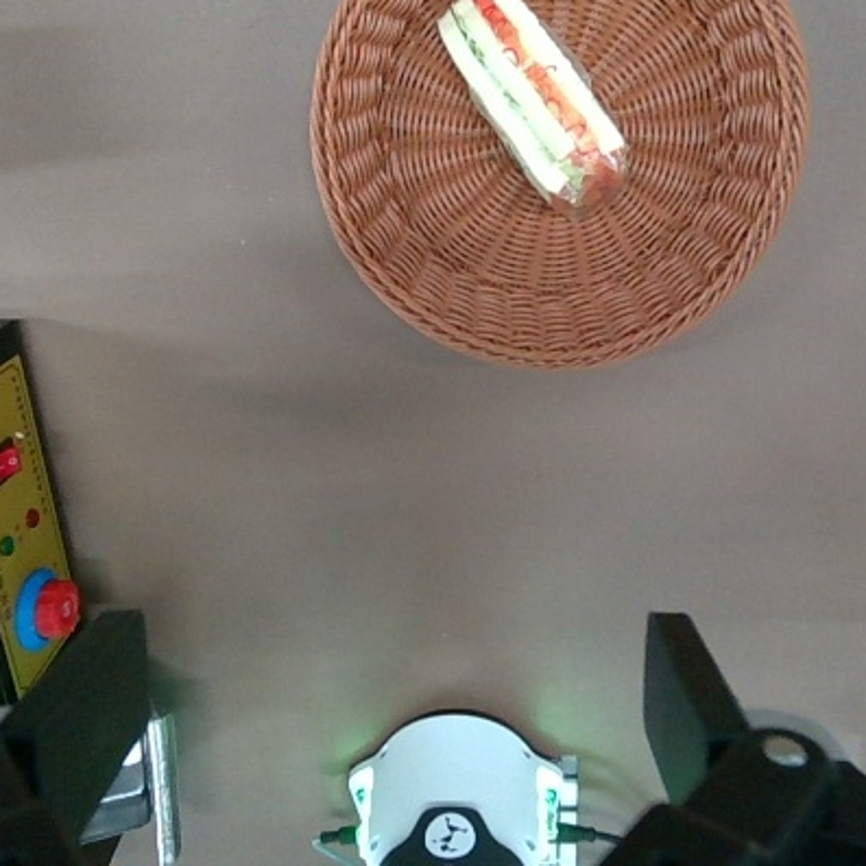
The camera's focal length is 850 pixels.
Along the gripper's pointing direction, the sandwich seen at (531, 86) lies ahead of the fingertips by 31.8 cm.
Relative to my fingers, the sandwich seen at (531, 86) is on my right.
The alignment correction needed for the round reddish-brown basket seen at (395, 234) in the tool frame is 3.2 cm to the left and 6.4 cm up.
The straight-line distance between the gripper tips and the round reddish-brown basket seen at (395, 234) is 41.3 cm.
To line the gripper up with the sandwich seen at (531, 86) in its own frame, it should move 4.9 cm to the right and 14.5 cm up.
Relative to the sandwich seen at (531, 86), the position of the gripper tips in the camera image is lower.
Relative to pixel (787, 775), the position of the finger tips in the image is higher.
